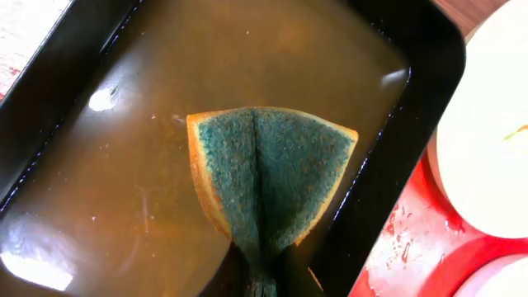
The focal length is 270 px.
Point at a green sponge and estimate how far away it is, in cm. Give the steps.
Position in the image: (272, 153)
Endpoints: (191, 166), (319, 218)
Size in the image = √((319 - 191)² + (218 - 166)²) = 138 px
Real size ≈ 4.2 cm
Depth = focal length × real size / size in the image = 270 × 4.2 / 138 = 8.2 cm
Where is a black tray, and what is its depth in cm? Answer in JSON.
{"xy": [413, 25], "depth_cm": 16.7}
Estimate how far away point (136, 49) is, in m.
0.15
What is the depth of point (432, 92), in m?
0.17
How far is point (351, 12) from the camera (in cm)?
18.1
